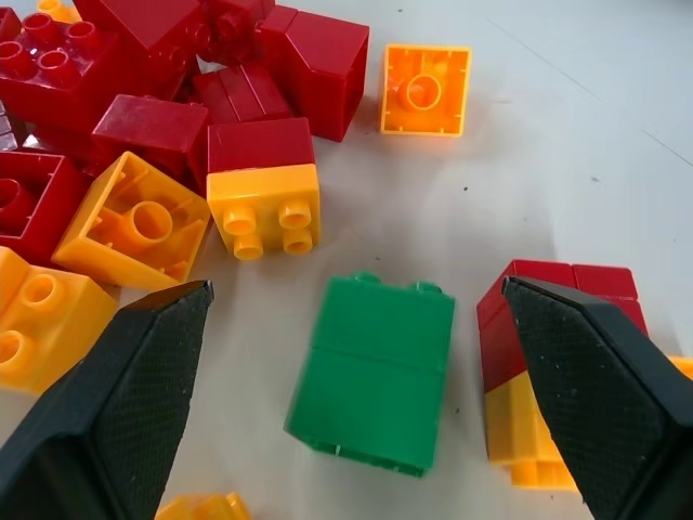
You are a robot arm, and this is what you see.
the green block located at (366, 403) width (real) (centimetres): 3
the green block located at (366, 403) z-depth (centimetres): 10
